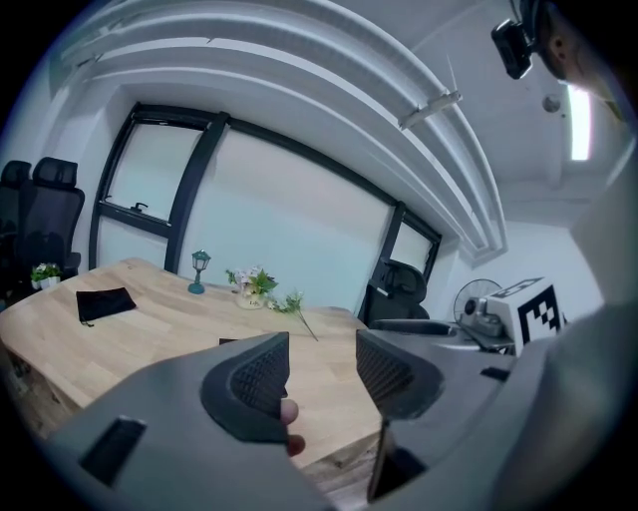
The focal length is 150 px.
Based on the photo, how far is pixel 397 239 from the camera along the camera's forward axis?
1455 millimetres

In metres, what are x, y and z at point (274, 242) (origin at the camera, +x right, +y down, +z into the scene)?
(-0.349, -0.110, 1.070)

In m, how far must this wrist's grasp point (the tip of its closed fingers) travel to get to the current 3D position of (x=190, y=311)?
0.569

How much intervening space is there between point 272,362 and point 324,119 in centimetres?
110.6

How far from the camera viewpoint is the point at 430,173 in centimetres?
101.7

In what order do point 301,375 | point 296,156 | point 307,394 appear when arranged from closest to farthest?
point 307,394 → point 301,375 → point 296,156

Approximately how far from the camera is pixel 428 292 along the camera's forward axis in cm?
166.5

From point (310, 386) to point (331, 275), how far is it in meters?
0.988

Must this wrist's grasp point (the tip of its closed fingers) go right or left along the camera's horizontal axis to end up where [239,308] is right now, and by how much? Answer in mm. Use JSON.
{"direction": "left", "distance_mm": 355}

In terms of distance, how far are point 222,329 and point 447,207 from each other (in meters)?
2.002

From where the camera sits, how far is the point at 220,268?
0.958m

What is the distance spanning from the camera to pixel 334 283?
1.312m

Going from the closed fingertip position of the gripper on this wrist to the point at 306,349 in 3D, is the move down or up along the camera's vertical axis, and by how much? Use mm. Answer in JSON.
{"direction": "down", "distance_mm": 274}

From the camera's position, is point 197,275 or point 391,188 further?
point 391,188

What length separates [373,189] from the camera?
1236 millimetres

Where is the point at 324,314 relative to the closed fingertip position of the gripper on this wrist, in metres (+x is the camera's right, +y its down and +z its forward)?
(0.006, 0.276, 0.704)

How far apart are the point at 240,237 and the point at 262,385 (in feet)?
3.547

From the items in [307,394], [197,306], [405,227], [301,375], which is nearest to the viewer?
[307,394]

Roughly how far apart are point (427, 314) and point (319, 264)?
0.866 metres

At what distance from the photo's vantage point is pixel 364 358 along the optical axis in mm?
82

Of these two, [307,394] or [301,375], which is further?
[301,375]

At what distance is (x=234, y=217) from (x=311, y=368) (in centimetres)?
100.5

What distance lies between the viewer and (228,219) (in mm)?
925

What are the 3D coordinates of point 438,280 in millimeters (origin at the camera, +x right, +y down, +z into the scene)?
(1460, 303, 1596)

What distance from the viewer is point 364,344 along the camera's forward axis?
85mm

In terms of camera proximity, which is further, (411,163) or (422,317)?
(411,163)

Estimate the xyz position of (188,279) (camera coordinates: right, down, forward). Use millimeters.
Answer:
(-652, 113, 587)
